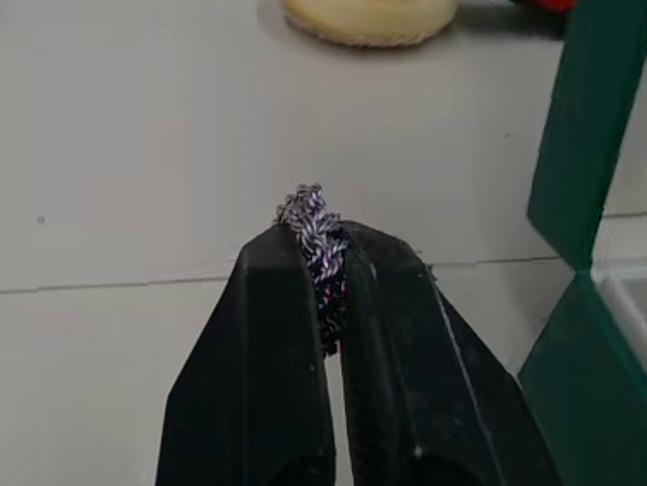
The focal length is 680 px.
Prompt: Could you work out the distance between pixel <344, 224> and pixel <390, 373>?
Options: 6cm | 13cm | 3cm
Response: 3cm

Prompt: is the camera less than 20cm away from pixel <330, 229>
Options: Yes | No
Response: Yes

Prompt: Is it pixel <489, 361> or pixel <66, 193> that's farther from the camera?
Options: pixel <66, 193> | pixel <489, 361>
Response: pixel <66, 193>

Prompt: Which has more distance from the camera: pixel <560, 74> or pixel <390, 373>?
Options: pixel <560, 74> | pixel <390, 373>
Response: pixel <560, 74>

